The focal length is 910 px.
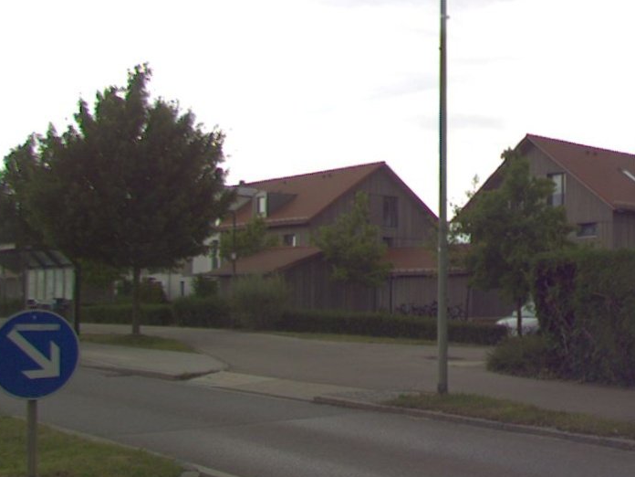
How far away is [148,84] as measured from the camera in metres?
26.0

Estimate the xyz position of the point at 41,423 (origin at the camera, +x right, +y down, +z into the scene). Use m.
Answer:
(-3.10, 2.10, 11.53)

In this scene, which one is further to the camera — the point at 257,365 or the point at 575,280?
the point at 257,365

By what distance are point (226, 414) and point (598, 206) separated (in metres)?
36.6

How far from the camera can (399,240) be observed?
63963 millimetres

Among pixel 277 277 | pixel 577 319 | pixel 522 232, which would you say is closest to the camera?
pixel 577 319

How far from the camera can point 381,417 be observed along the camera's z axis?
1153cm

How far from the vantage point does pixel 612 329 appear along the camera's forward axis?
486 inches

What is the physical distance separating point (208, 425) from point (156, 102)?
16.9 m

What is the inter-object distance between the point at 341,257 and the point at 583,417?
2531 centimetres

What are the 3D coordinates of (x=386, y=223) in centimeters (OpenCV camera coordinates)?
(484, -102, 6363)

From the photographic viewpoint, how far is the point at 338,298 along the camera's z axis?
1487 inches

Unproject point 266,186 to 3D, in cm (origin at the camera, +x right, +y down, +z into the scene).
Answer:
(-367, -389, 7452)

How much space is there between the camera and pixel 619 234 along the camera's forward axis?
147 ft

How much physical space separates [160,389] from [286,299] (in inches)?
622

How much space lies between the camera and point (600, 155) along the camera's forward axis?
51964mm

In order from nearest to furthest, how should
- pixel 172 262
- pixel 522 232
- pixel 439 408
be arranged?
pixel 439 408, pixel 522 232, pixel 172 262

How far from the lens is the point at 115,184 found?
24.0 meters

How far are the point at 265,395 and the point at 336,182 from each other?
5134 cm

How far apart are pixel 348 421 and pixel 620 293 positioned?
4.07 m

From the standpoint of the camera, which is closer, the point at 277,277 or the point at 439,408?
the point at 439,408

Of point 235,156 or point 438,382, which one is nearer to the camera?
point 438,382

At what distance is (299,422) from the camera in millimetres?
11344
